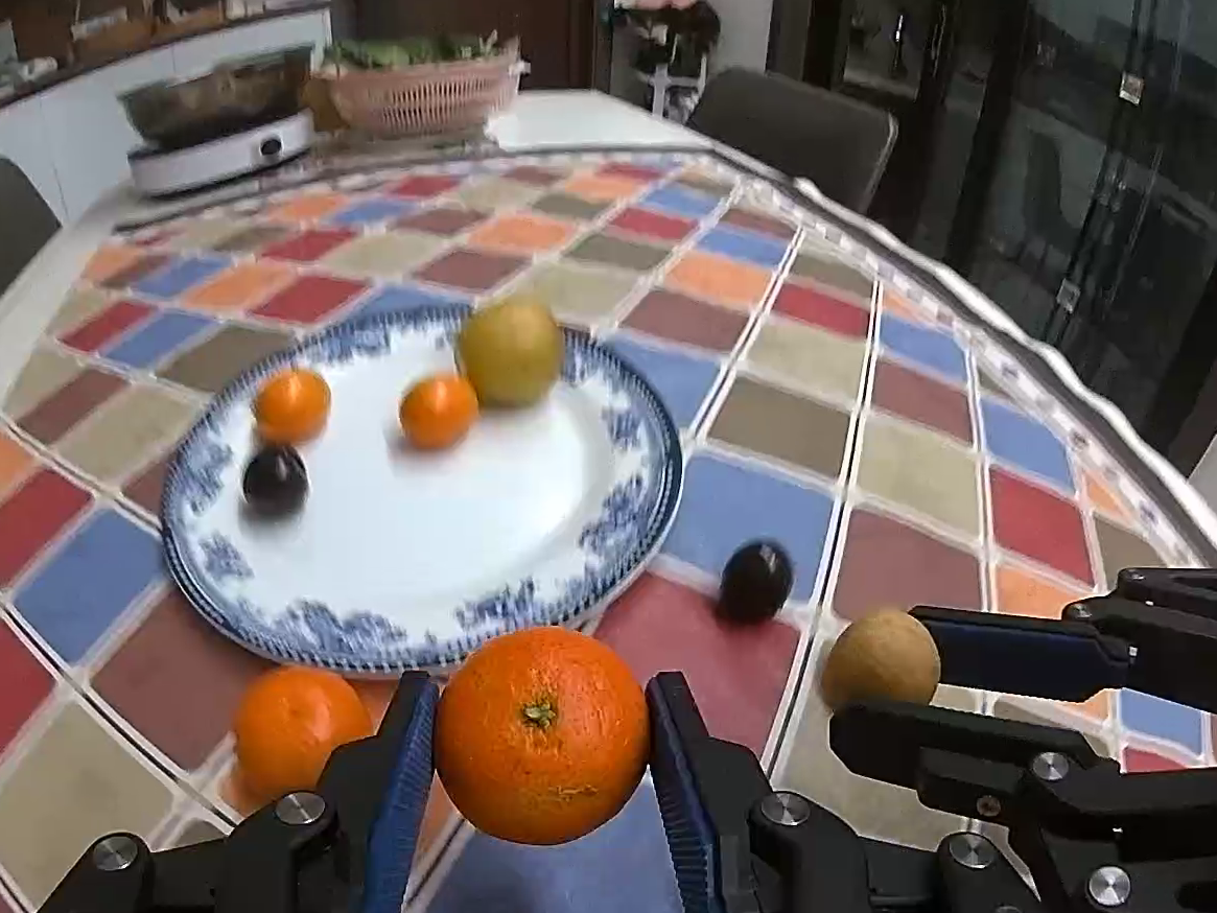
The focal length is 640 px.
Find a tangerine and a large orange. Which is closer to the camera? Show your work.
Tangerine: pixel (289, 407), depth ≈ 26.0 cm
Large orange: pixel (539, 742), depth ≈ 9.9 cm
Comparison: 9.9 < 26.0
Closer to the camera: large orange
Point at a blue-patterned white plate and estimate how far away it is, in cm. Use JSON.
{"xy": [412, 558], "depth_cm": 22.9}
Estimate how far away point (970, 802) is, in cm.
8.9
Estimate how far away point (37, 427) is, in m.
0.295
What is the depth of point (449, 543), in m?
0.234
